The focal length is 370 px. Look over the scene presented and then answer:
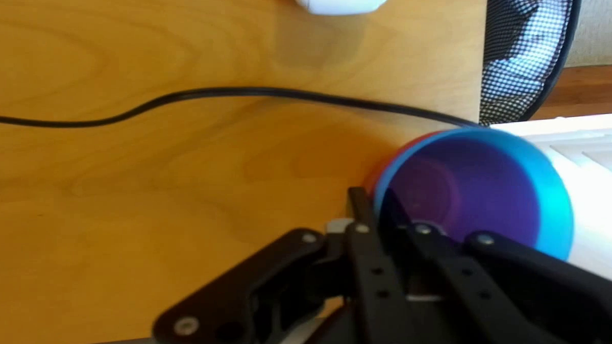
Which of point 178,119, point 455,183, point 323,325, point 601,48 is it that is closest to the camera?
point 323,325

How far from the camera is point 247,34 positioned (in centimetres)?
22.2

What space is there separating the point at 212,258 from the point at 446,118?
0.603 ft

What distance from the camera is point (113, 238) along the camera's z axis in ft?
0.81

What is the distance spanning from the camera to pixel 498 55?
629 millimetres

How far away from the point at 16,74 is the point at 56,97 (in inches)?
0.93

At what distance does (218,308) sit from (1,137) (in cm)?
21.6

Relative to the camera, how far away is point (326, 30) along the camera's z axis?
226 millimetres

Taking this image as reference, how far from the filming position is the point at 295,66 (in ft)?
0.75

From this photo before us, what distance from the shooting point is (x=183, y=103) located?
0.750 ft

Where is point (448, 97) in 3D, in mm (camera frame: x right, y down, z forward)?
(92, -48, 245)

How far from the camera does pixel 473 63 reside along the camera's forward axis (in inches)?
9.46

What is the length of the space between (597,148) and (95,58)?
0.48 metres

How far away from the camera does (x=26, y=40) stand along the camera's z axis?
21.0 centimetres

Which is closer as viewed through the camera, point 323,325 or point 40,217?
point 323,325

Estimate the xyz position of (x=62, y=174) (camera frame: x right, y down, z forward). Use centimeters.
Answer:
(-15.2, 0.2, 23.2)

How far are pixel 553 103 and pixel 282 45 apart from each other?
3.829ft

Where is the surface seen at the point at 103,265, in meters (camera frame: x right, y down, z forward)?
(-0.137, 0.064, 0.252)

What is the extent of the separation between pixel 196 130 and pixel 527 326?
0.666 feet

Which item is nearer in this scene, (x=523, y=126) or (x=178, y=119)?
(x=178, y=119)

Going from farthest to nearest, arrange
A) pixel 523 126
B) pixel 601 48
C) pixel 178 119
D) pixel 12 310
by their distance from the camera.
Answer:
pixel 601 48 → pixel 523 126 → pixel 12 310 → pixel 178 119

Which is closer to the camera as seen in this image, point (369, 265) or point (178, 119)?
point (369, 265)

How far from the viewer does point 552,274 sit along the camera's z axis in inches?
4.04
